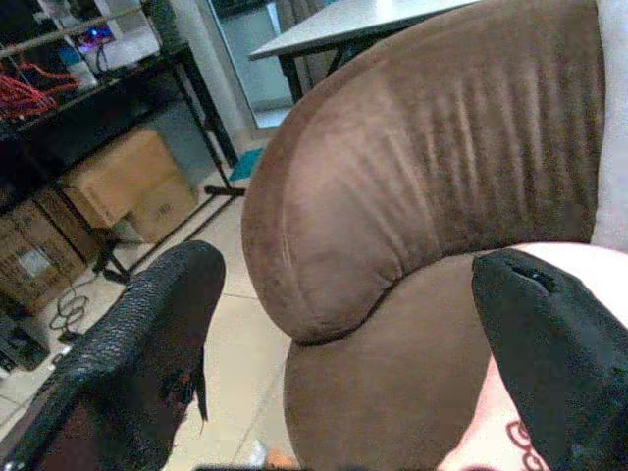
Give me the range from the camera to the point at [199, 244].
9.4cm
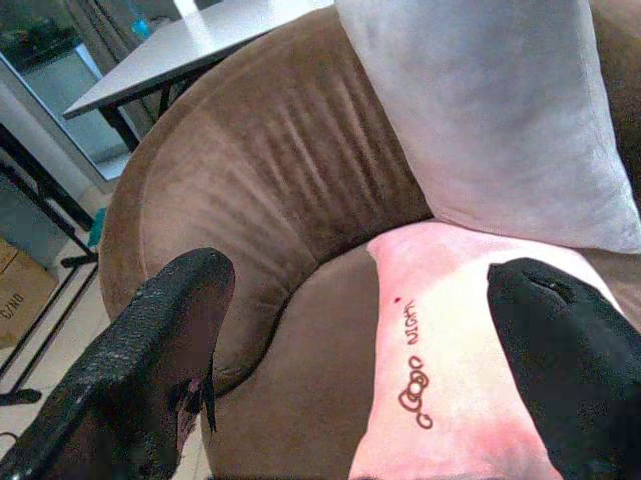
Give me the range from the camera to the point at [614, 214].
42.6cm
